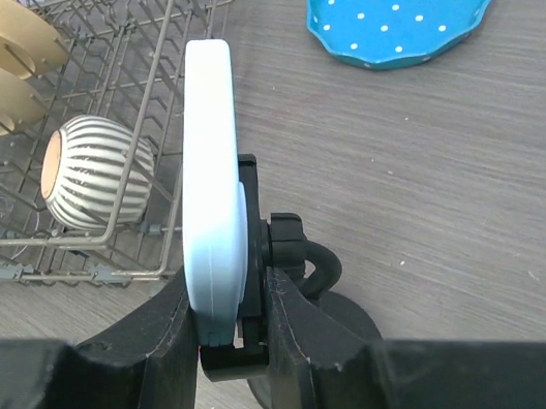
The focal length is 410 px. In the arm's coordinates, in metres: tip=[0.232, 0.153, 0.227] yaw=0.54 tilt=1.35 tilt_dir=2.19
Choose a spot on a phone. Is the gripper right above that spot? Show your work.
Phone: at (211, 176)
Spot straight below the gripper: (319, 360)
Error right in the image ≈ 0.017 m, ignoring height (the point only appears left of the landing spot because of the viewpoint)
Error up in the image ≈ 0.001 m
Image right, in the arm's axes = (cos(yaw), sin(yaw)) = (cos(0.54), sin(0.54)) = (0.858, 0.514)
Image up, in the arm's axes = (-sin(yaw), cos(yaw)) = (-0.514, 0.858)
Move = error right × image right + error up × image up = 0.017 × (0.858, 0.514) + 0.001 × (-0.514, 0.858) = (0.014, 0.010) m
Goal = tip + move = (0.232, 0.153) + (0.014, 0.010) = (0.246, 0.163) m
Length of the move = √(0.014² + 0.010²) = 0.017 m
Lined up (within 0.02 m)? 0.017 < 0.02, so yes
